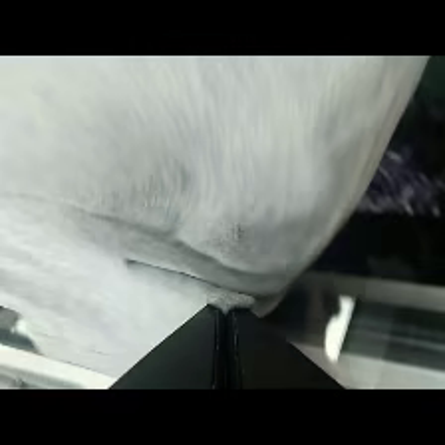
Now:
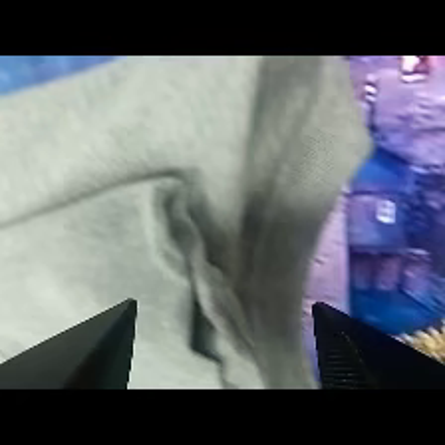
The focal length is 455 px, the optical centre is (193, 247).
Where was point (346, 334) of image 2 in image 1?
on the gripper
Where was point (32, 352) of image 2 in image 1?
on the gripper
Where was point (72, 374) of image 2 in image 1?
on the gripper
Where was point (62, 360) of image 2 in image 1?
on the gripper
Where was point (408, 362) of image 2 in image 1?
on the gripper
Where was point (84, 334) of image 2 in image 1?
on the gripper
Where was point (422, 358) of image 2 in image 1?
on the gripper
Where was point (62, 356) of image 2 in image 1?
on the gripper
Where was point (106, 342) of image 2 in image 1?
on the gripper
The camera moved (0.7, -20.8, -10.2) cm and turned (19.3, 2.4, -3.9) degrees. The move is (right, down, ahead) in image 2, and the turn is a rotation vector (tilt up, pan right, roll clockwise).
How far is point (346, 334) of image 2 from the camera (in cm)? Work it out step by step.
Match in image 1: it moves with the camera, so can't triangulate
Depth ≈ 13.8 cm
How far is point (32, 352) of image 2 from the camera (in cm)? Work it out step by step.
Match in image 1: it moves with the camera, so can't triangulate
Depth ≈ 11.9 cm
